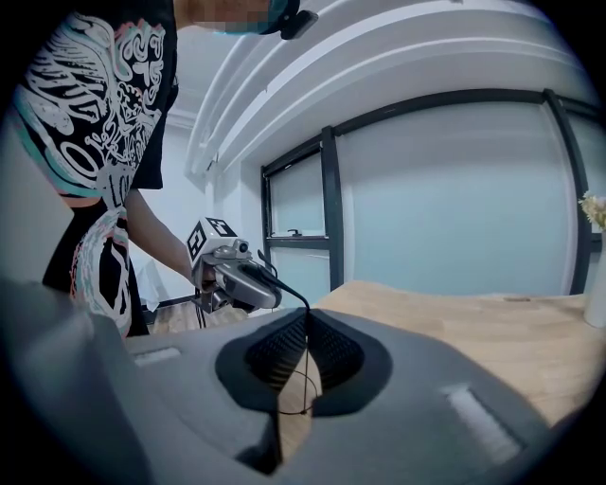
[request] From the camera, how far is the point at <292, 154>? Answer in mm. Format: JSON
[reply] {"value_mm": 1276}
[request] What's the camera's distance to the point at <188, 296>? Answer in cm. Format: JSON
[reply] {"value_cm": 196.6}
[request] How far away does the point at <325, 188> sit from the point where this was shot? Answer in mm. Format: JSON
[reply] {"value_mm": 1034}
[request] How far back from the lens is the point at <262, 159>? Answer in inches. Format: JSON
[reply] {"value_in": 56.5}
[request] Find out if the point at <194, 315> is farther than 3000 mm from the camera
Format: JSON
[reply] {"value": false}
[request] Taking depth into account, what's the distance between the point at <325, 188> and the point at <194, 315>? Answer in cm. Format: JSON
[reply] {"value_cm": 230.9}
